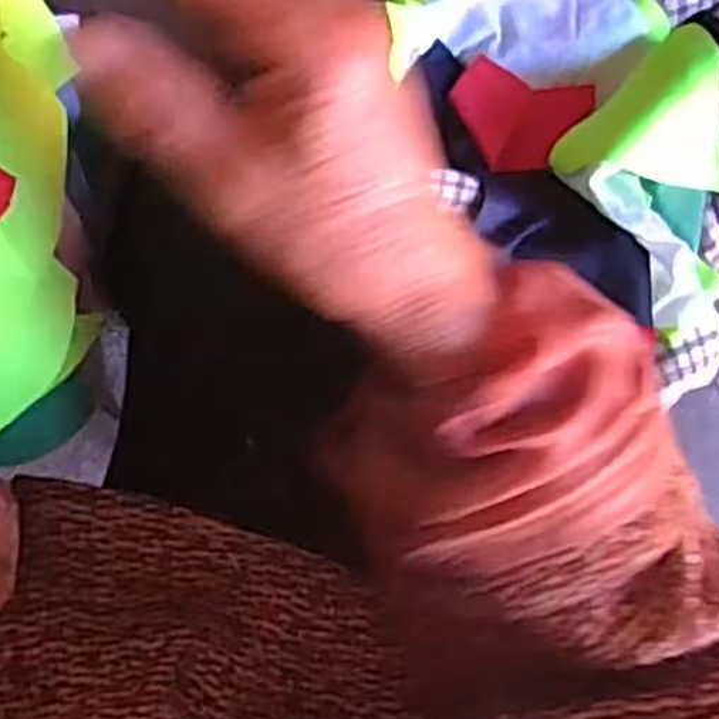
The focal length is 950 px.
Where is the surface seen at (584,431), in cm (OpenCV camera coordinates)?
(6.6, 2.0, 28.1)

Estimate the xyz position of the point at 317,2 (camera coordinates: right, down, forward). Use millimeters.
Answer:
(-10, -89, 229)

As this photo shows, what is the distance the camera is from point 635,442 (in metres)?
0.30

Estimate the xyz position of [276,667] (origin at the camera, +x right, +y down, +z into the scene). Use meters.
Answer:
(-0.030, 0.108, 0.358)

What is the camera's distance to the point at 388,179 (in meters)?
0.25

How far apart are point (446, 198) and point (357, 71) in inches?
19.19

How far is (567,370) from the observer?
0.923 feet

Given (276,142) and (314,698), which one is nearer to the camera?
(276,142)

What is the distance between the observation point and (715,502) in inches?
33.28

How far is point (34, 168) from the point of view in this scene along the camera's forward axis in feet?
1.01

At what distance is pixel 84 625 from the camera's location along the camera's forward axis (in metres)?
0.37

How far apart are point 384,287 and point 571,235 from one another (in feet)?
1.86

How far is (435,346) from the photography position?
265 mm

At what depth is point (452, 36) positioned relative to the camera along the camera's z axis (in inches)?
29.43

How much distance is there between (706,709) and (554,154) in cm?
52.9

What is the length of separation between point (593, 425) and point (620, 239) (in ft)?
1.60

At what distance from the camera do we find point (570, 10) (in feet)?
2.42

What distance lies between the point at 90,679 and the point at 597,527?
0.20 meters
